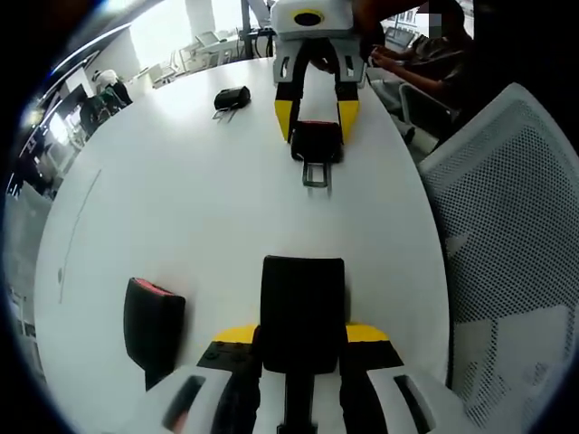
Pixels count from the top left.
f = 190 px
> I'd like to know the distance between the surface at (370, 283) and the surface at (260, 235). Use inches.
~3.6in.
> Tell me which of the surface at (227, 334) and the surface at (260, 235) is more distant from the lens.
The surface at (260, 235).
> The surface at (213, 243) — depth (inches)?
~5.7in.
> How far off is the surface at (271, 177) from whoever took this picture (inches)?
~6.7in.
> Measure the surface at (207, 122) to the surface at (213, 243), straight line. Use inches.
~7.7in.
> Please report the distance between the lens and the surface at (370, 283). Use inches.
~5.1in.
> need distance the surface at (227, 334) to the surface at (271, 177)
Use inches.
~5.3in.
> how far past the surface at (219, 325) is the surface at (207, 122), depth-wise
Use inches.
~4.1in.
